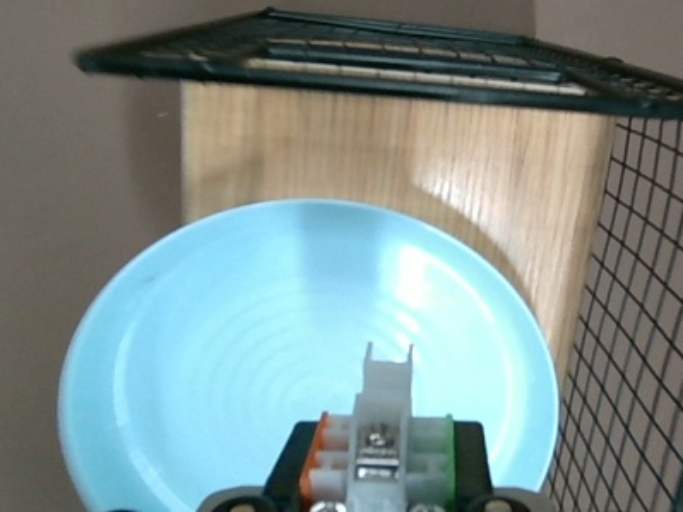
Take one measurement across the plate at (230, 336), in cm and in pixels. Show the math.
Physical span ~ 17.5 cm
Edge pixels: (61, 384), (537, 330)
Apparent span = sqrt((537 - 61)**2 + (384 - 330)**2) = 479 px
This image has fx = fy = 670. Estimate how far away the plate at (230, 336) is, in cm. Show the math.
Distance from the camera = focal length * physical span / apparent span = 670 * 17.5 / 479 = 24.5 cm
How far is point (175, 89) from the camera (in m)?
0.376
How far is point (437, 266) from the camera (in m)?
0.245
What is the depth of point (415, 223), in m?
0.228
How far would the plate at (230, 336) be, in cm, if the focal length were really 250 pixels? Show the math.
Distance from the camera = focal length * physical span / apparent span = 250 * 17.5 / 479 = 9.1 cm
